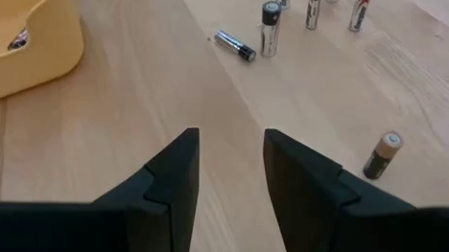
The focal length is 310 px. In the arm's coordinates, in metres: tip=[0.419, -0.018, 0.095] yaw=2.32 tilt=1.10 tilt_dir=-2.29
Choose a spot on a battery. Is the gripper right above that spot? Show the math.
Battery: pixel (381, 154)
Going straight down, the gripper lands at: (253, 224)
Gap right in the picture ≈ 0.074 m
Gap up in the picture ≈ 0.024 m
Picture right, in the arm's axes = (cos(yaw), sin(yaw)) = (cos(2.32), sin(2.32)) = (-0.681, 0.732)
Picture up, in the arm's axes = (-sin(yaw), cos(yaw)) = (-0.732, -0.681)
Move = gap right × picture right + gap up × picture up = 0.074 × (-0.681, 0.732) + 0.024 × (-0.732, -0.681) = (-0.068, 0.038) m
Target = tip + move = (0.419, -0.018) + (-0.068, 0.038) = (0.351, 0.020) m
Distance to move = √((-0.068)² + 0.038²) = 0.078 m
Lined up (within 0.02 m)? 0.078 ≥ 0.02, so no
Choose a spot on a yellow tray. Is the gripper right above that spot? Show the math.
Yellow tray: pixel (49, 45)
Going straight down, the gripper lands at: (253, 224)
Gap right in the picture ≈ -0.145 m
Gap up in the picture ≈ 0.127 m
Picture right, in the arm's axes = (cos(yaw), sin(yaw)) = (cos(2.32), sin(2.32)) = (-0.681, 0.732)
Picture up, in the arm's axes = (-sin(yaw), cos(yaw)) = (-0.732, -0.681)
Move = gap right × picture right + gap up × picture up = -0.145 × (-0.681, 0.732) + 0.127 × (-0.732, -0.681) = (0.006, -0.193) m
Target = tip + move = (0.419, -0.018) + (0.006, -0.193) = (0.425, -0.211) m
Distance to move = √(0.006² + (-0.193)²) = 0.193 m
Lined up (within 0.02 m)? 0.193 ≥ 0.02, so no
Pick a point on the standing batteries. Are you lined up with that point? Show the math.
Standing batteries: pixel (270, 28)
Going straight down, the gripper lands at: (253, 224)
Gap right in the picture ≈ 0.028 m
Gap up in the picture ≈ 0.132 m
Picture right, in the arm's axes = (cos(yaw), sin(yaw)) = (cos(2.32), sin(2.32)) = (-0.681, 0.732)
Picture up, in the arm's axes = (-sin(yaw), cos(yaw)) = (-0.732, -0.681)
Move = gap right × picture right + gap up × picture up = 0.028 × (-0.681, 0.732) + 0.132 × (-0.732, -0.681) = (-0.116, -0.069) m
Target = tip + move = (0.419, -0.018) + (-0.116, -0.069) = (0.303, -0.087) m
Distance to move = √((-0.116)² + (-0.069)²) = 0.135 m
Lined up (within 0.02 m)? 0.135 ≥ 0.02, so no
